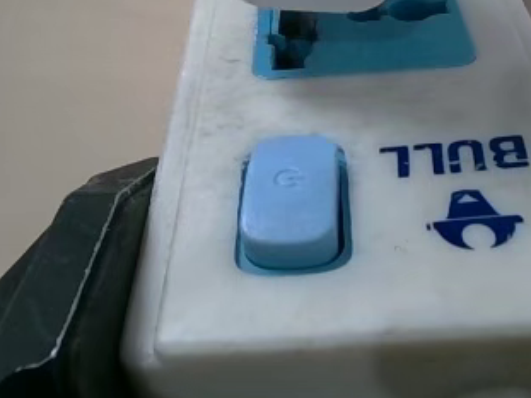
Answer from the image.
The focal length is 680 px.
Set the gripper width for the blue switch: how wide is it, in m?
0.011

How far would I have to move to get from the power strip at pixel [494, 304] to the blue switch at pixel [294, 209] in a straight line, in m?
0.022

